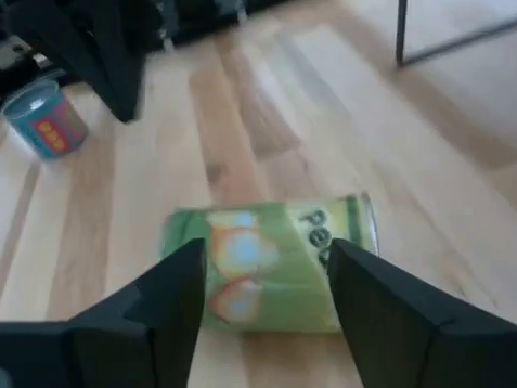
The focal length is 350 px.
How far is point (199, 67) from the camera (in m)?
0.444
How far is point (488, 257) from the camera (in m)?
0.192
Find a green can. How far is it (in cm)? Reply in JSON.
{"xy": [269, 237], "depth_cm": 16.9}
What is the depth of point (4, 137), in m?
0.469
